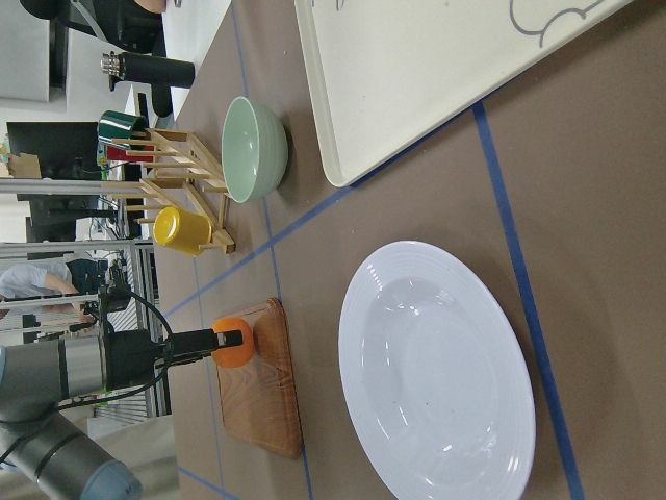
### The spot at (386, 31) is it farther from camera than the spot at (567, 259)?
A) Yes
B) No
A

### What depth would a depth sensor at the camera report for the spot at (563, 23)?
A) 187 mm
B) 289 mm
B

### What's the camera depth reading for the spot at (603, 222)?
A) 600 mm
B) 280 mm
B

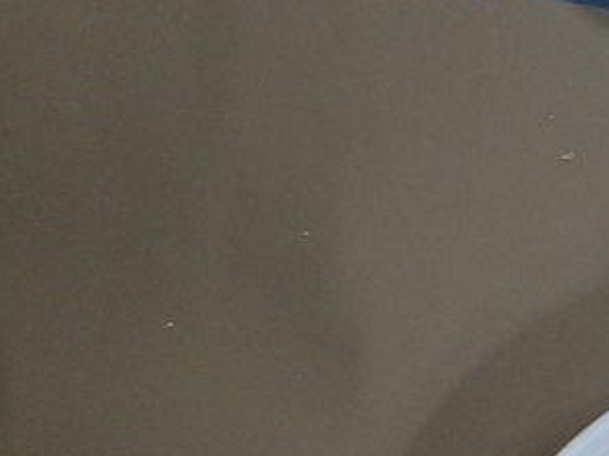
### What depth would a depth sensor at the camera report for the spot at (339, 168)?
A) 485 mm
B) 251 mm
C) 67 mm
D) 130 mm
B

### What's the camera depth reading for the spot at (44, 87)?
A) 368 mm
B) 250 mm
B

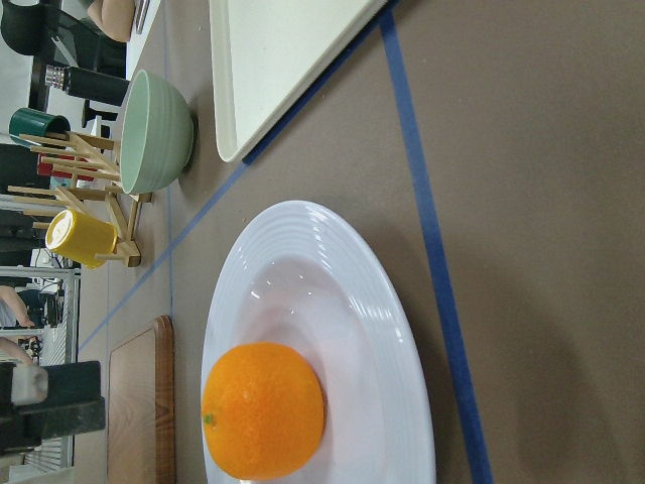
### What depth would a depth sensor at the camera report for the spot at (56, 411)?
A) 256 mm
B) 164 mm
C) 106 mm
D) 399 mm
A

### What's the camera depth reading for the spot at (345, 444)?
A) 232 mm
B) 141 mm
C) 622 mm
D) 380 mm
A

